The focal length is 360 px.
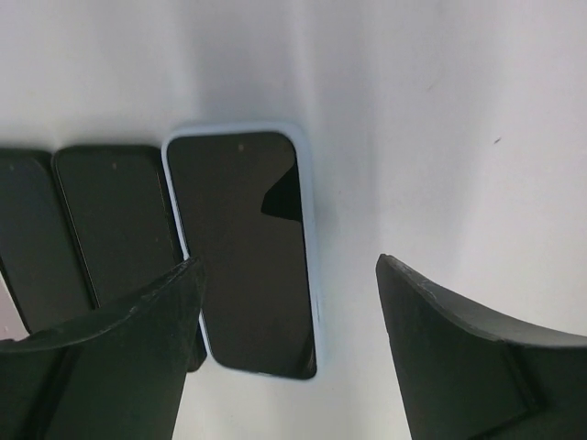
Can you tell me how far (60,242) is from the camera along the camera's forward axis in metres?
0.227

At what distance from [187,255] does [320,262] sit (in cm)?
7.5

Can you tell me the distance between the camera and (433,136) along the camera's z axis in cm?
15.1

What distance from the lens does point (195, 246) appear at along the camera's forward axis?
0.649 ft

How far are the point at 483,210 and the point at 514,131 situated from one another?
3.5 cm

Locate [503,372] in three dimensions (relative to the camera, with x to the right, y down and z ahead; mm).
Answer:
(35, 25, 60)

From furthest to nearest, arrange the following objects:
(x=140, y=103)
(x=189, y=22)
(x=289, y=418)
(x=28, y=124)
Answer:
(x=289, y=418) → (x=28, y=124) → (x=140, y=103) → (x=189, y=22)

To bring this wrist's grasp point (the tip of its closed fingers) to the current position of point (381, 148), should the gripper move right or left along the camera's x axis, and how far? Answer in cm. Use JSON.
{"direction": "right", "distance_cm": 3.9}

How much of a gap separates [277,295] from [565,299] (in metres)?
0.137

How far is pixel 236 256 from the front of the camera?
7.57 inches

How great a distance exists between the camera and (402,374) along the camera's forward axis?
0.119 metres

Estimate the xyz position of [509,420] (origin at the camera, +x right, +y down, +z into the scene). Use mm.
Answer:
(38, 35, 63)

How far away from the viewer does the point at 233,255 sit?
19.3cm

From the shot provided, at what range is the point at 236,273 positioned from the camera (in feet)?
0.646

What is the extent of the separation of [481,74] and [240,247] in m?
0.134

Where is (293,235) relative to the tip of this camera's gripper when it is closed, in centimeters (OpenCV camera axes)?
(0.1, -1.2, 2.8)

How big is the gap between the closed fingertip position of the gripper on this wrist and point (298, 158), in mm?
49

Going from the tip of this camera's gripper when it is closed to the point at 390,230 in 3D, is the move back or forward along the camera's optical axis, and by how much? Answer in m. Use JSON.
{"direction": "forward", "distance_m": 0.023}

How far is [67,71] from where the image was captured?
19.0 cm

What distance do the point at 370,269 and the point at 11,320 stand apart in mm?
297

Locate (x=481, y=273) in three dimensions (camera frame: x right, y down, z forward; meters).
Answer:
(0.087, 0.024, 0.168)

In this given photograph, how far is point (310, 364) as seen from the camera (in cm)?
20.7

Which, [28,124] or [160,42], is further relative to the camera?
[28,124]

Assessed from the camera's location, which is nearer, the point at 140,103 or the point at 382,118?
the point at 382,118

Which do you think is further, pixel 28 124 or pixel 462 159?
pixel 28 124

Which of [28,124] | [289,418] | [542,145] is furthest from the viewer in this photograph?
[289,418]

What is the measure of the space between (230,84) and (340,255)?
0.325ft
